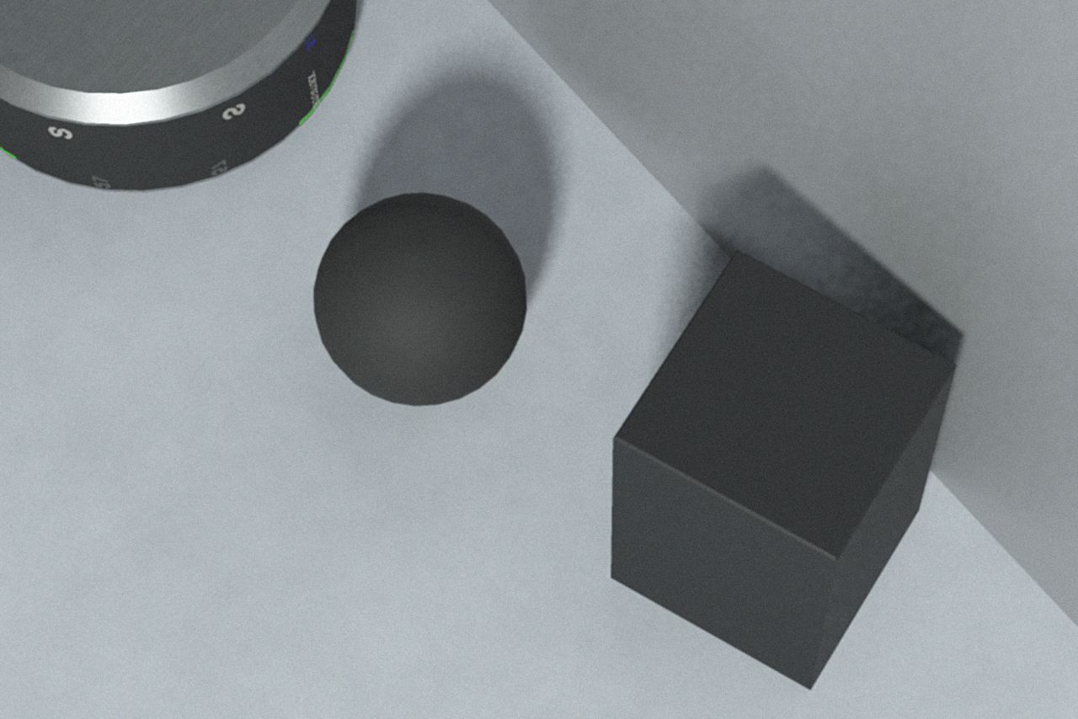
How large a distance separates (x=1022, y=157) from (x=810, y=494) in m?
0.072

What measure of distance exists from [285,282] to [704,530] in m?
0.116

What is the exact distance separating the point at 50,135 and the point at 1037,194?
20.5cm

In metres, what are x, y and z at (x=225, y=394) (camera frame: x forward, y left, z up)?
(0.569, 0.060, -0.007)

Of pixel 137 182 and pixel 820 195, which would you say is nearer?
pixel 820 195

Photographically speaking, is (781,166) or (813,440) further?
(781,166)

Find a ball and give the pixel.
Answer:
(419,299)

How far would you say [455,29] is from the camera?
1.978 feet

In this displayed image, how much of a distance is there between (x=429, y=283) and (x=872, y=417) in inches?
3.48

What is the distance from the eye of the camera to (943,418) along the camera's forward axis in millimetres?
538

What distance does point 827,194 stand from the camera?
52.0 centimetres

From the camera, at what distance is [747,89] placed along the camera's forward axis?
521 mm

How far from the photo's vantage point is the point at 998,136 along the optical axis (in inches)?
17.74

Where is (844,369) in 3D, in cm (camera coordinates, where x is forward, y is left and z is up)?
(49.8, -5.1, -0.2)

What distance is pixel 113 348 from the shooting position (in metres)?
0.573

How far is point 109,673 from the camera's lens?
0.545 meters

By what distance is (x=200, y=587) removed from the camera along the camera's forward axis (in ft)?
1.810

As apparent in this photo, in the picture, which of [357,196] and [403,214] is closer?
[403,214]
